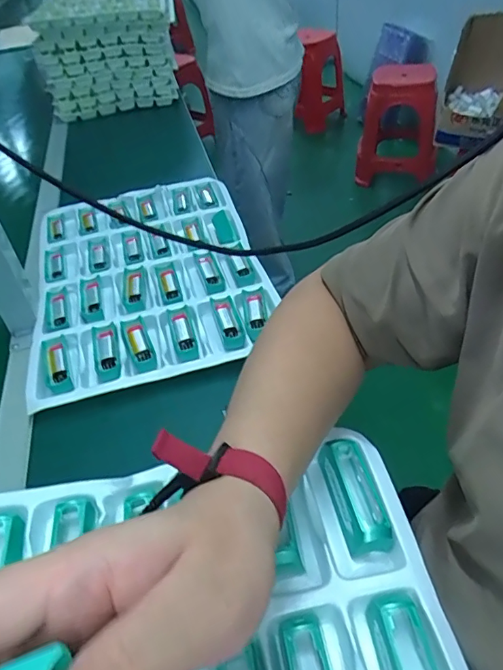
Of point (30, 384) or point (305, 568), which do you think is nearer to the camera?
point (305, 568)

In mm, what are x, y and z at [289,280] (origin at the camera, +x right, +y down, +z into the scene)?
(131, -184, 1685)

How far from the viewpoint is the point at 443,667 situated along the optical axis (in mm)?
274

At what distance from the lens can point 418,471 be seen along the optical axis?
57.5 centimetres

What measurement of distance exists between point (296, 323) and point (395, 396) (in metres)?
0.252

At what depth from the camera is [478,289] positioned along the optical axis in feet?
0.940

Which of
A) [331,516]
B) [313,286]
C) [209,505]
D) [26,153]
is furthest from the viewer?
[26,153]

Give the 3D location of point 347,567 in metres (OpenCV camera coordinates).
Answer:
(0.063, 0.153, 0.326)

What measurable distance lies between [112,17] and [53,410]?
104.3 cm

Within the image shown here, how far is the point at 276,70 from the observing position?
4.200ft

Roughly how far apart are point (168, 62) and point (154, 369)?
101.9 cm

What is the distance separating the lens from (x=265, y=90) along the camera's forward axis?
125.9cm

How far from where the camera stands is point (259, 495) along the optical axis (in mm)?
228

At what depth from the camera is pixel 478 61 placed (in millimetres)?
1726

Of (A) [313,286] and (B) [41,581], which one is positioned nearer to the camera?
(B) [41,581]

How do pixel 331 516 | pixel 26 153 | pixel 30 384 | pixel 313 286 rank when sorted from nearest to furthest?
pixel 331 516 < pixel 313 286 < pixel 30 384 < pixel 26 153

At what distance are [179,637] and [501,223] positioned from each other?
9.55 inches

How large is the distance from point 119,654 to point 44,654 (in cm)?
2.1

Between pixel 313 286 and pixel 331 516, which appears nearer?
pixel 331 516

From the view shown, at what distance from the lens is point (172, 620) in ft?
0.516

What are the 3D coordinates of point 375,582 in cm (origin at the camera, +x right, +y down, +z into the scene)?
(7.5, 15.0, 30.1)

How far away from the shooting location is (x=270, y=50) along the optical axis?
1.295m

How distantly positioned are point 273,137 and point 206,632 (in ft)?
4.485
